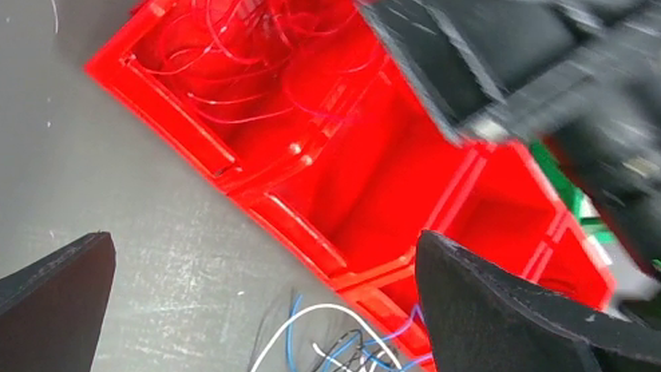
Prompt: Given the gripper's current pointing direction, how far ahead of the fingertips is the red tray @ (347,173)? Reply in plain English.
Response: Around 19.9 cm forward.

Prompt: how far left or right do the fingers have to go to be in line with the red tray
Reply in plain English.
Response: Something like 7.1 cm to the right.

